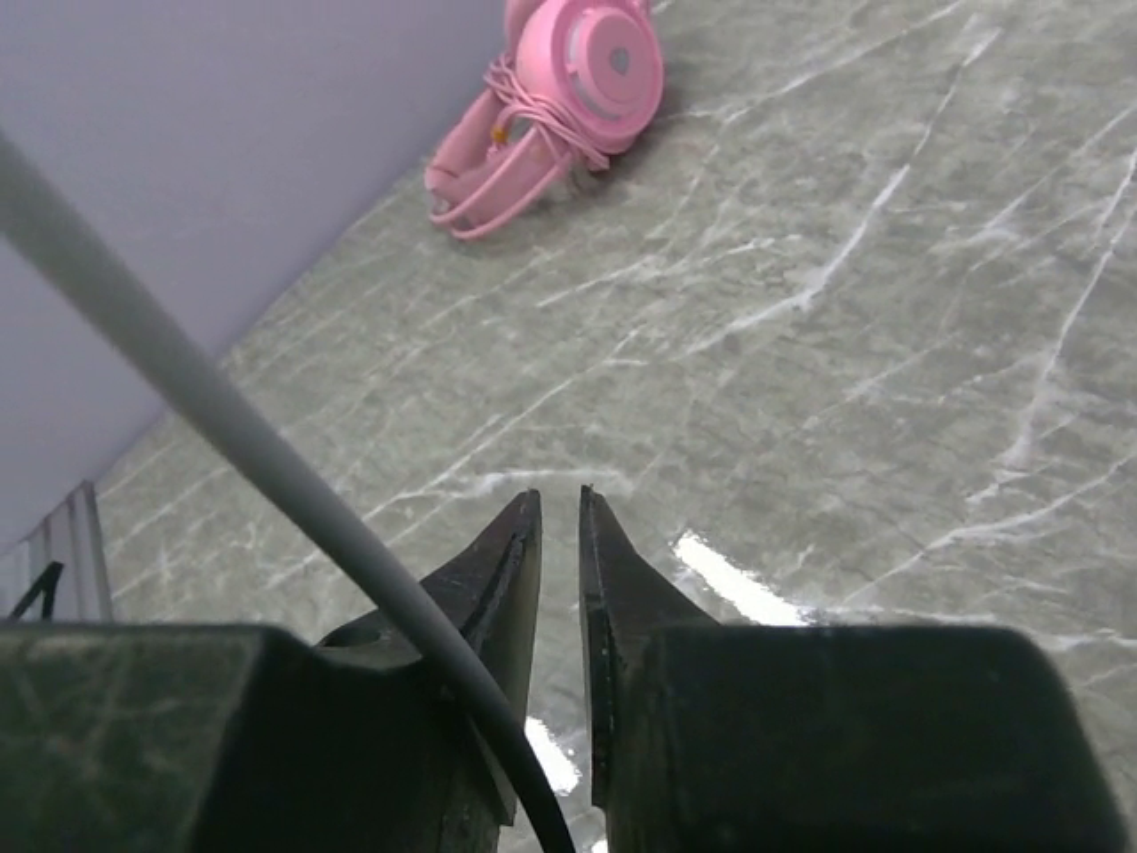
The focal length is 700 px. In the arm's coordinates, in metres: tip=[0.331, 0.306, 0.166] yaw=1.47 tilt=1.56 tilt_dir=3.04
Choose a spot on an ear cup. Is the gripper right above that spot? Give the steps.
Ear cup: pixel (590, 57)
Spot straight below the gripper: (773, 711)
Offset right in the image ≈ -0.026 m
Offset up in the image ≈ 0.382 m
Image right, in the arm's axes = (cos(yaw), sin(yaw)) = (cos(1.47), sin(1.47)) = (0.101, 0.995)
Image up, in the arm's axes = (-sin(yaw), cos(yaw)) = (-0.995, 0.101)
Move = offset right * image right + offset up * image up = -0.026 * (0.101, 0.995) + 0.382 * (-0.995, 0.101) = (-0.383, 0.013) m
Goal = tip + move = (0.331, 0.306) + (-0.383, 0.013) = (-0.052, 0.319) m
Distance to move = sqrt((-0.383)^2 + 0.013^2) = 0.383 m
Lined up (within 0.02 m)? 0.383 >= 0.02, so no
